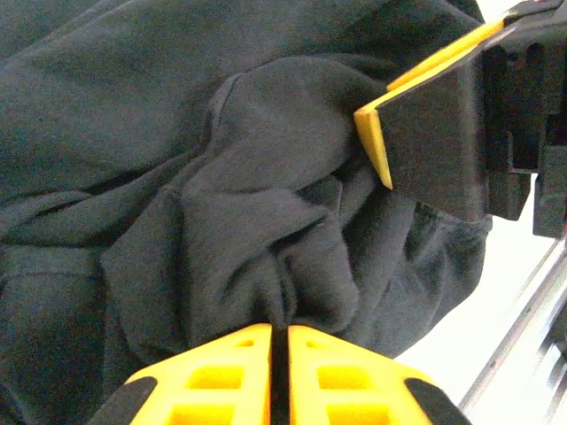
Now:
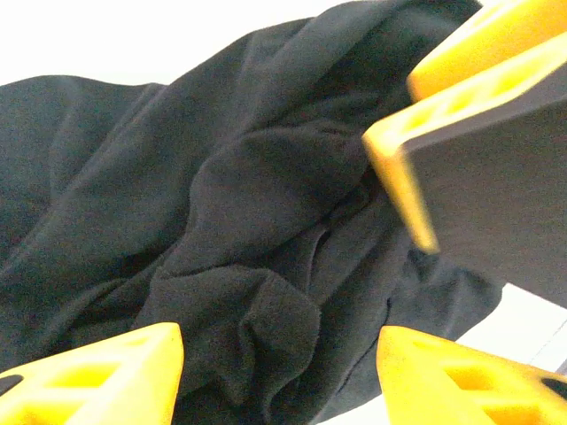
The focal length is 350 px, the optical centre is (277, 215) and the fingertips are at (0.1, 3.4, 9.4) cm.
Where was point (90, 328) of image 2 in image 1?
[32, 251]
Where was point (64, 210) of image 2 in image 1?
[10, 79]
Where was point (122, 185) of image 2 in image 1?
[99, 77]
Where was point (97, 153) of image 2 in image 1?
[52, 35]
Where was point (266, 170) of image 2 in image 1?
[318, 94]
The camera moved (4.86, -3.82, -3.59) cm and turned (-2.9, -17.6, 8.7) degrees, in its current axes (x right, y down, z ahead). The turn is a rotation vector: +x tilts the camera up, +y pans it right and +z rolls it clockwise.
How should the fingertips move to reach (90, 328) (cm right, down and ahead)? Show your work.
Match in image 1: (32, 251)
Lens distortion: small
Corrected for the turn = (32, 251) rotated by (2.9, 17.6, -8.7) degrees = (173, 253)
Shift in x = 173 − 90 = 83 px
Pixels from centre = 173 − 277 = -104 px
Depth = (focal length × move right − pixels from centre × move ahead) ÷ shift = (350 × 4.86 − (-104) × (-3.59)) ÷ 83 = (1701 − 373.36) ÷ 83 = 1327.64 ÷ 83 = 16.0 cm
Right of the camera ≈ -8.7 cm
Down from the camera ≈ 5.2 cm
From the fingertips = (right, down, depth) − fingertips = (-8.7, 5.2, 16.0) − (0.1, 3.4, 9.4) = (-8.8, 1.8, 6.6) cm
If I closed now, would that point be between the fingertips? no
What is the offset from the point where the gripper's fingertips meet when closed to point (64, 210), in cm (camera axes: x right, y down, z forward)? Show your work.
Match in image 1: (10, 79)
Lens distortion: small
Corrected for the turn = (10, 79) rotated by (2.9, 17.6, -8.7) degrees = (133, 111)
Shift in y = 111 − 210 = -99 px
Pixels from centre = 111 − 215 = -104 px
Depth = (focal length × move down − pixels from centre × move ahead) ÷ shift = (350 × (-3.82) − (-104) × (-3.59)) ÷ (-99) = (-1337 − 373.36) ÷ (-99) = -1710.36 ÷ (-99) = 17.3 cm
Right of the camera ≈ -10.7 cm
Down from the camera ≈ -0.3 cm
From the fingertips = (right, down, depth) − fingertips = (-10.7, -0.3, 17.3) − (0.1, 3.4, 9.4) = (-10.8, -3.7, 7.9) cm
If I closed now, would that point be between the fingertips? no
